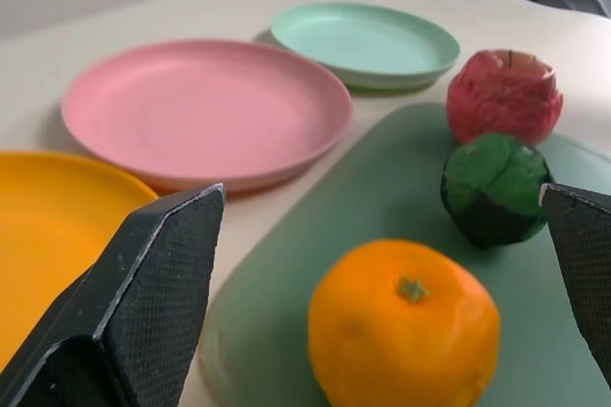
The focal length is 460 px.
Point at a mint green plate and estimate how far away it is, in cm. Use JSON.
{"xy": [377, 47], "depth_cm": 47.4}
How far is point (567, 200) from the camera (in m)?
0.089
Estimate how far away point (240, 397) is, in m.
0.170
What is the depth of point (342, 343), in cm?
14.4
